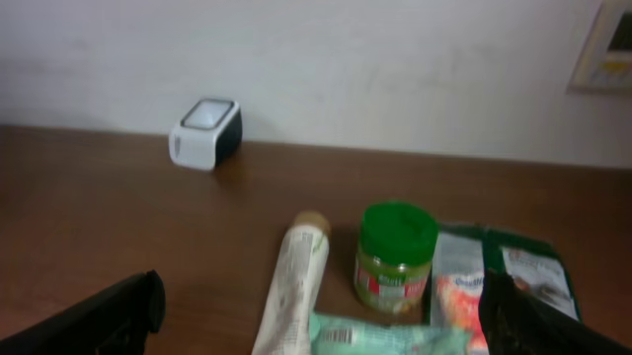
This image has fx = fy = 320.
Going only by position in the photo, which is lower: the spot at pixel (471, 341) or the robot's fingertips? the spot at pixel (471, 341)
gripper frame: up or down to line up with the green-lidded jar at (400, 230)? down
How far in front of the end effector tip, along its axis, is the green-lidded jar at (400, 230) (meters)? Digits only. 0.155
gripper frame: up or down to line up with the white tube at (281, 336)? down
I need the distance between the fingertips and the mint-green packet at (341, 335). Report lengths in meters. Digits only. 0.173
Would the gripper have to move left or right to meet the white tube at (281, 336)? left
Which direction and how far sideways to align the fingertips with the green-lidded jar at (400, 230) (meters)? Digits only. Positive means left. -0.072
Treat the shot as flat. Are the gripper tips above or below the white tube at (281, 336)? above
